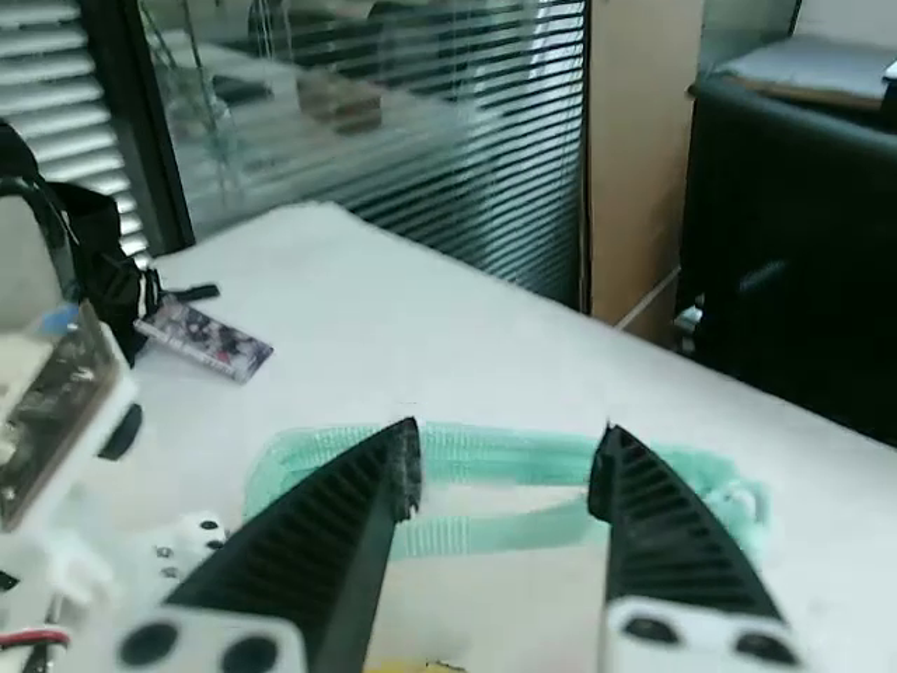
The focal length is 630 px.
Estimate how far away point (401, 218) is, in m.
0.934
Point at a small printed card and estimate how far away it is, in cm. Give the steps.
Pixel: (212, 341)
Endpoints: (153, 314), (260, 366)
Span in pixels = √((260 − 153)² + (366 − 314)²) = 119 px
Actual span ≈ 9.5 cm
Depth = focal length × actual span ÷ span in pixels = 630 × 9.5 ÷ 119 = 50.3 cm
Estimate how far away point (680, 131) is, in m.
1.279
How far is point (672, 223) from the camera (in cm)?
137.8
